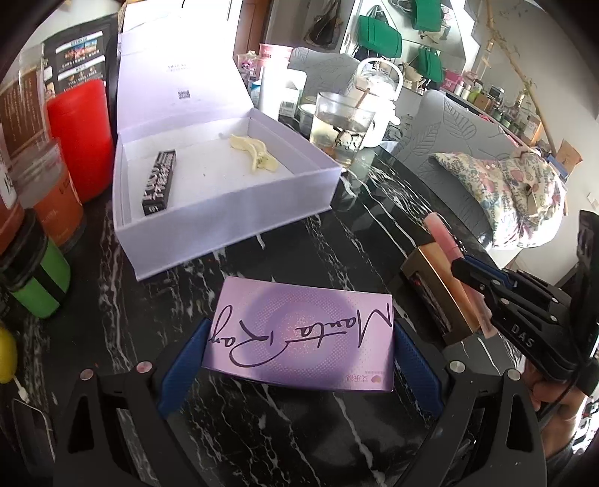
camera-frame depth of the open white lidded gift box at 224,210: 6.9in
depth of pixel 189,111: 10.5in
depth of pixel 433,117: 19.1in
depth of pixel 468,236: 12.4in
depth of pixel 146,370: 2.5in
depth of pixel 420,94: 60.2in
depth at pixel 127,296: 6.0in
